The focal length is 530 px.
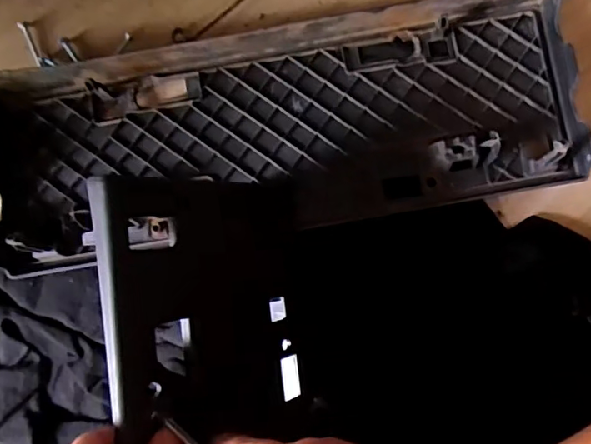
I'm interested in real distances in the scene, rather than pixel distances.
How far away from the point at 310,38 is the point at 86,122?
0.198 metres

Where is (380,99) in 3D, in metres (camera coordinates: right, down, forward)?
(0.069, -0.100, 0.432)

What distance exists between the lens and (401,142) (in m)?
0.426

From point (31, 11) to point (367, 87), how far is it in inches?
11.82

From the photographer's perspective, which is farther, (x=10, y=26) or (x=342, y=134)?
(x=10, y=26)

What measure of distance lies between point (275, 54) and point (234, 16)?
5.5 centimetres

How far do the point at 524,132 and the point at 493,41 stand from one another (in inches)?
3.16

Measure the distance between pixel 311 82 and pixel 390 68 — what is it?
6.6 cm

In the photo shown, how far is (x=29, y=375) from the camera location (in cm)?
45.0

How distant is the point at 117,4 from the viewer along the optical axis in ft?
1.566

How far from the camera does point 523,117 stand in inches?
16.40

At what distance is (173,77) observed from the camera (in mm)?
458

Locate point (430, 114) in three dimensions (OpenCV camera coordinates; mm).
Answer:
(109, -87, 426)

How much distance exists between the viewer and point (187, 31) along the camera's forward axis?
0.465 metres

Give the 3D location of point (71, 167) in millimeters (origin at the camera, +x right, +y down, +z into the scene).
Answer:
(-183, -44, 451)

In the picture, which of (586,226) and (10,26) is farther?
(10,26)

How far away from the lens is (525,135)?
0.415 m

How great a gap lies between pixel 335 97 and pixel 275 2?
0.103m

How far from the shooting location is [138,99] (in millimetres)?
460

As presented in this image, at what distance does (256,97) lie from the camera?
0.443 metres

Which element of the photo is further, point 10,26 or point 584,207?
point 10,26
